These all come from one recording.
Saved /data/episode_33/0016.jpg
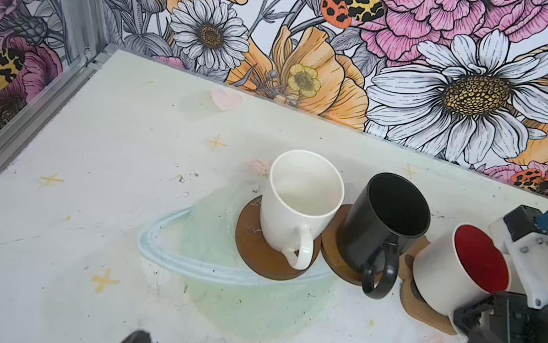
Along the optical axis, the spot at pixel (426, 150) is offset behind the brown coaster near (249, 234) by 210 mm.
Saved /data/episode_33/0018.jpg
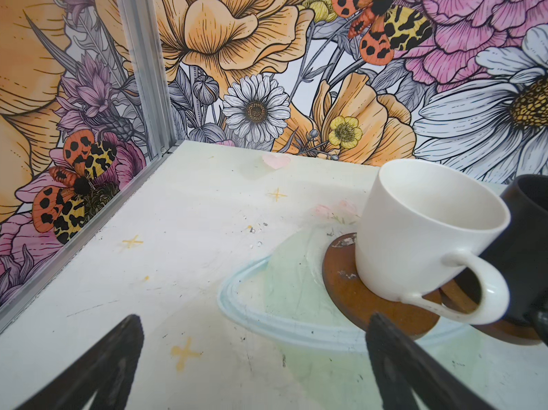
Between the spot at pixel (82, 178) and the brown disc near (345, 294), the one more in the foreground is the brown disc near (345, 294).
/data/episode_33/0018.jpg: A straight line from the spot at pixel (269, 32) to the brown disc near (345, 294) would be 365 mm long.
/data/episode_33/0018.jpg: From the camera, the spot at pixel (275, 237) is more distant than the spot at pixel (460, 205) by 83 mm.
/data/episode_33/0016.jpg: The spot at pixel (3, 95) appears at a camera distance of 479 mm.
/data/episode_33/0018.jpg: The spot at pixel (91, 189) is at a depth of 322 mm.
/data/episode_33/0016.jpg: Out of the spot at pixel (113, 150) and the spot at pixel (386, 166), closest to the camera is the spot at pixel (113, 150).
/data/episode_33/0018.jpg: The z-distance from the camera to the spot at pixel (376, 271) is 206 mm.
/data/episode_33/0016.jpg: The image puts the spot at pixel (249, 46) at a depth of 559 mm.
